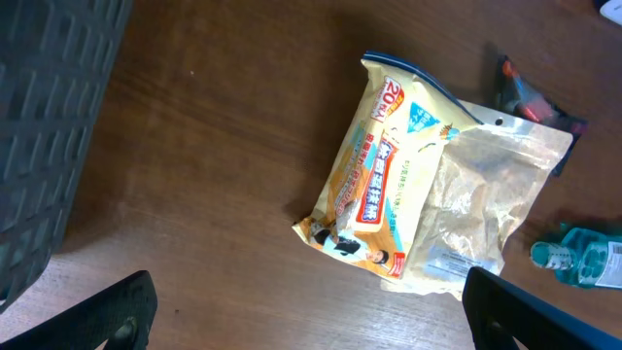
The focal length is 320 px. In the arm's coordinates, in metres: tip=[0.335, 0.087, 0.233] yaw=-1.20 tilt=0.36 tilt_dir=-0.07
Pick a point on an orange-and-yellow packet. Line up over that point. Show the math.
Orange-and-yellow packet: pixel (360, 227)
Where the gripper would land: (275, 176)
Offset right in the picture: about 0.077 m
Offset up in the picture: about -0.042 m
Picture right, in the arm's axes = (cos(yaw), sin(yaw)) = (cos(-1.20), sin(-1.20)) = (0.362, -0.932)
Picture up, in the arm's axes = (-sin(yaw), cos(yaw)) = (0.932, 0.362)
Move = offset right * picture right + offset up * picture up = 0.077 * (0.362, -0.932) + (-0.042) * (0.932, 0.362) = (-0.011, -0.087) m
New position = tip + move = (0.335, 0.087) + (-0.011, -0.087) = (0.324, 0.000) m
Length of the move = sqrt((-0.011)^2 + (-0.087)^2) = 0.088 m
Lined up to begin with (within 0.02 m)? 0.088 >= 0.02, so no
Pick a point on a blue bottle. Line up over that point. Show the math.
Blue bottle: pixel (584, 259)
Where the gripper would land: (275, 176)
Offset right in the picture: about 0.360 m
Offset up in the picture: about -0.099 m
Picture right, in the arm's axes = (cos(yaw), sin(yaw)) = (cos(-1.20), sin(-1.20)) = (0.362, -0.932)
Picture up, in the arm's axes = (-sin(yaw), cos(yaw)) = (0.932, 0.362)
Move = offset right * picture right + offset up * picture up = 0.360 * (0.362, -0.932) + (-0.099) * (0.932, 0.362) = (0.038, -0.371) m
New position = tip + move = (0.335, 0.087) + (0.038, -0.371) = (0.373, -0.284) m
Length of the move = sqrt(0.038^2 + (-0.371)^2) = 0.373 m
Lined up to begin with (within 0.02 m)? 0.373 >= 0.02, so no
